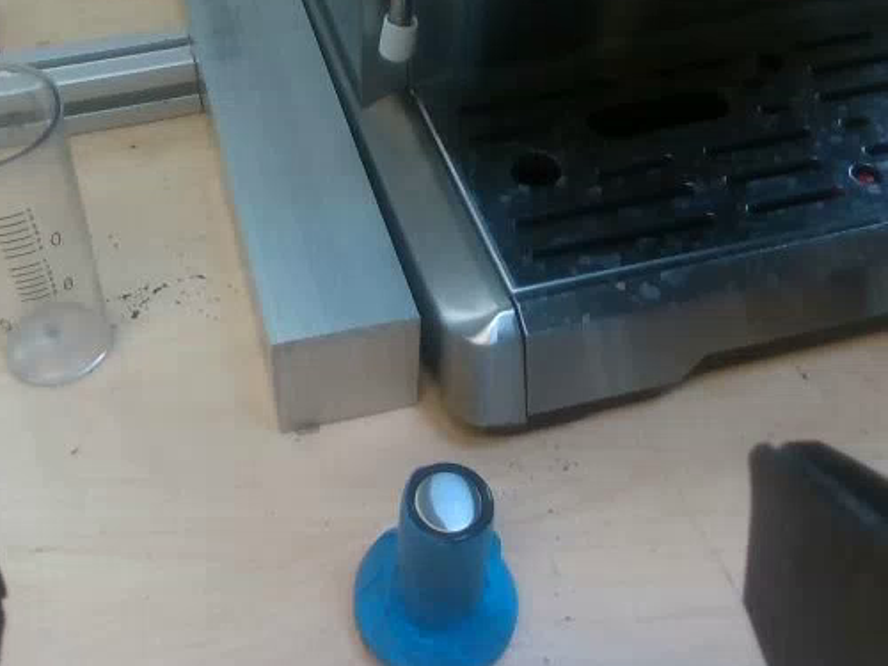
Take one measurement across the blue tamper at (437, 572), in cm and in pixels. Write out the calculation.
Physical size ~ 4.6 cm
Edge pixels: (357, 572), (508, 572)
Size in pixels = 508 - 357 = 151 px
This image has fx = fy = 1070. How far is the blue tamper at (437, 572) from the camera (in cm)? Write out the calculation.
Depth = focal length * physical size / size in pixels = 1070 * 4.6 / 151 = 32.6 cm
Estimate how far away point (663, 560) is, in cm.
34.9
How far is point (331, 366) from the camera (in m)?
0.362
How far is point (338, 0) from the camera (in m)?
0.439
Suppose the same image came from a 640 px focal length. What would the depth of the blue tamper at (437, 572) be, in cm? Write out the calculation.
Depth = focal length * physical size / size in pixels = 640 * 4.6 / 151 = 19.5 cm
